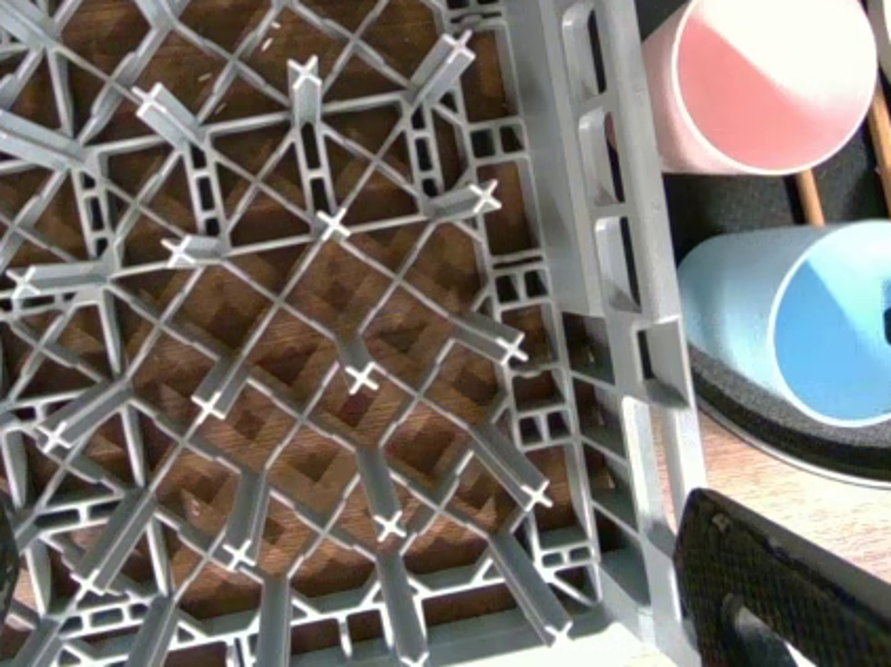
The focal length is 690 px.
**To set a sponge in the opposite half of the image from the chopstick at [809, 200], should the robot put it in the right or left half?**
left

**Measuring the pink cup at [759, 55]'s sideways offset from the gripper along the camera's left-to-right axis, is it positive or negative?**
positive

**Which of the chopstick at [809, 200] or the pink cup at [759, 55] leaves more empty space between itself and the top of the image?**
the chopstick

